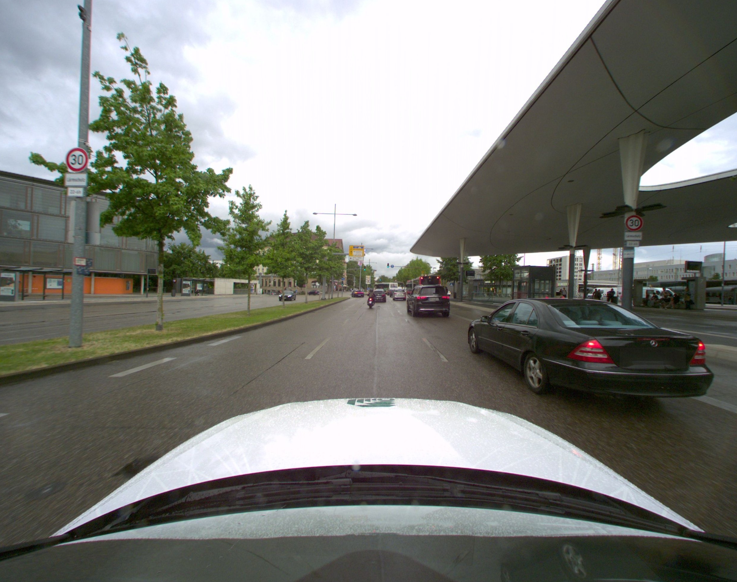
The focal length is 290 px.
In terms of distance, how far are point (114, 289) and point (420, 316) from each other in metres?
46.2

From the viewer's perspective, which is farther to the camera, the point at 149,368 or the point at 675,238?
the point at 675,238

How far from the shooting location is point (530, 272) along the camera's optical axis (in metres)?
21.7

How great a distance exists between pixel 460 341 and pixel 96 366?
862cm

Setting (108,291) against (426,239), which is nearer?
(426,239)

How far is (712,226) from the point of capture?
24.6 meters

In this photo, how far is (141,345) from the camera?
7316mm

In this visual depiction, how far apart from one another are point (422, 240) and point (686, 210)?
23.3 metres

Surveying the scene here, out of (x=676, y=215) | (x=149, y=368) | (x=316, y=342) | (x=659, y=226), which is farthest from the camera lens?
(x=659, y=226)

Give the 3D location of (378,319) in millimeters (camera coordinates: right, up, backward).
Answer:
(531, -1448, -15055)

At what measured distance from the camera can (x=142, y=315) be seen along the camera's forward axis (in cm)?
1753

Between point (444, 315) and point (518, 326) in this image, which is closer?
point (518, 326)

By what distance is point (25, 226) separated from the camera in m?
33.6

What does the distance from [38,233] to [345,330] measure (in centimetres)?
4623

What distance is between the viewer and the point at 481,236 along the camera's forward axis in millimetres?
31231

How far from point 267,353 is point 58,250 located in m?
46.4

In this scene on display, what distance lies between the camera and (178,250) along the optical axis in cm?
5510

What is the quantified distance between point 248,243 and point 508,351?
14084 millimetres

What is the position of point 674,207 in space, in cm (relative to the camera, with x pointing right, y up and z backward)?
(2013, 542, -1909)

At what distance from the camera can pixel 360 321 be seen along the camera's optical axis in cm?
1387

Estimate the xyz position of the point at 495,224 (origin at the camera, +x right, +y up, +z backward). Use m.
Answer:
(11.21, 5.80, -25.52)

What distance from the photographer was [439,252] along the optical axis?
44899mm

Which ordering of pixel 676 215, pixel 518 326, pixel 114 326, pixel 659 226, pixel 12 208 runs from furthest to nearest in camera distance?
pixel 12 208
pixel 659 226
pixel 676 215
pixel 114 326
pixel 518 326
